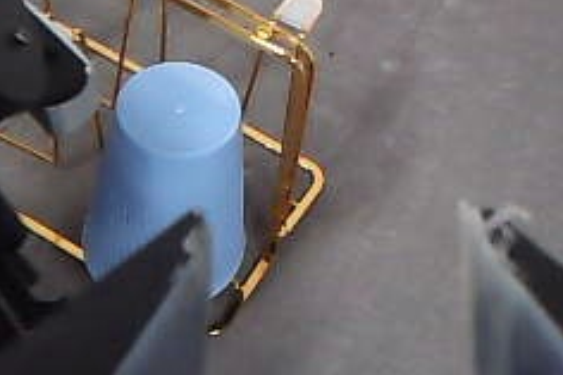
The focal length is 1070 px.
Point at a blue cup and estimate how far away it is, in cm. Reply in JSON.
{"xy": [172, 163], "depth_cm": 46.6}
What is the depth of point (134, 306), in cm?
10.0
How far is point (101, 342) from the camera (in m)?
0.09
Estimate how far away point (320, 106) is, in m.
0.68
